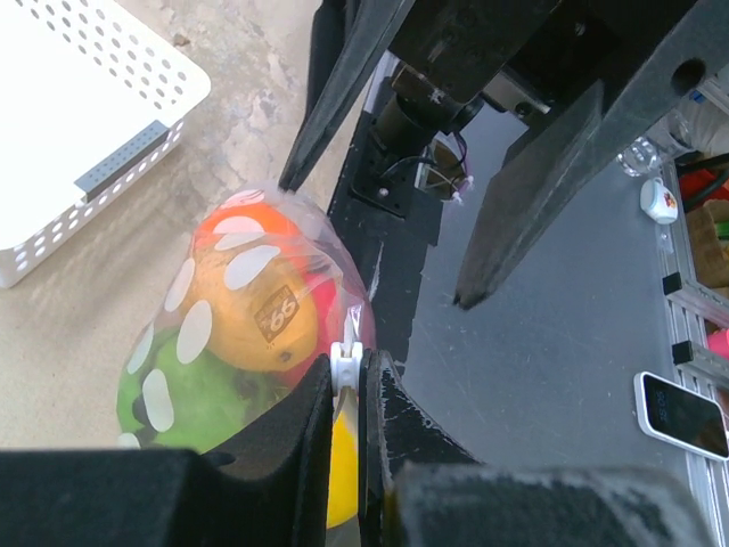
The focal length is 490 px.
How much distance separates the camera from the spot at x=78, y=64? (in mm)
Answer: 430 mm
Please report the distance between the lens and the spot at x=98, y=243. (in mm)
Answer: 384 mm
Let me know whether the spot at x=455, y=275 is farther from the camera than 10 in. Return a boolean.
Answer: true
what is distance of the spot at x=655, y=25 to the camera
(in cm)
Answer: 11.7 cm
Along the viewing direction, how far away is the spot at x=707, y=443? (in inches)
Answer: 23.0 in
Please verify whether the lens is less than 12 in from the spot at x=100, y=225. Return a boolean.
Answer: false
